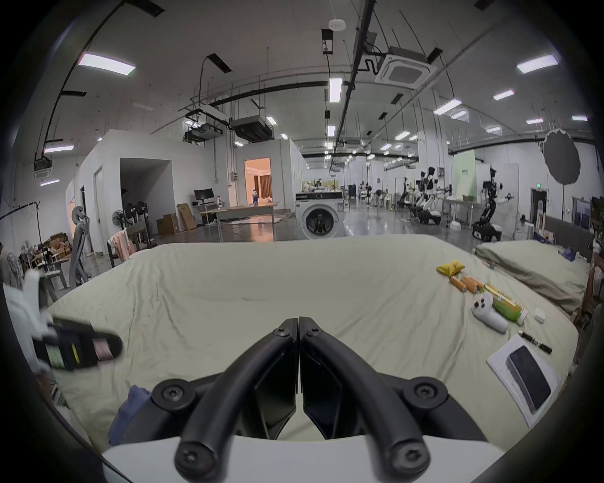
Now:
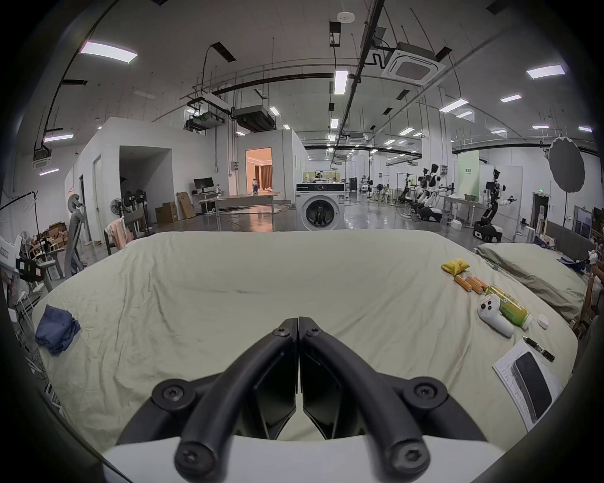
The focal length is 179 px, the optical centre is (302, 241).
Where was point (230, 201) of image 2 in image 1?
[230, 212]
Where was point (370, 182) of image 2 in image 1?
[369, 188]
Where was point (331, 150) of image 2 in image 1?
[329, 157]
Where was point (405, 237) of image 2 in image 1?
[402, 241]
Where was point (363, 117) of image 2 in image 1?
[359, 123]
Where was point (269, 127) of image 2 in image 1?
[267, 137]
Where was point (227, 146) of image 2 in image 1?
[226, 157]
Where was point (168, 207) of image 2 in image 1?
[169, 219]
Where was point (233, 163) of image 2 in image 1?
[232, 173]
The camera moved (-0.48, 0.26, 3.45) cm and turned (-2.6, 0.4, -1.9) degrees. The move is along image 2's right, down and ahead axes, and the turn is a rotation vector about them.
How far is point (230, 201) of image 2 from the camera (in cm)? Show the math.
Match in image 1: (230, 212)
Lens distortion: small
Without the rotation = (230, 212) rotated by (2.6, -0.4, 1.9) degrees = (229, 201)
Disparity in x = 229 - 230 = -1 px, too small to triangulate
Depth ~ 201.9 cm
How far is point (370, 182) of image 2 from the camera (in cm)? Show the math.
Match in image 1: (369, 188)
Lens distortion: small
Without the rotation = (369, 188) rotated by (2.6, -0.4, 1.9) degrees = (370, 181)
Disparity in y = 181 - 182 = -1 px, too small to triangulate
Depth ~ 695.0 cm
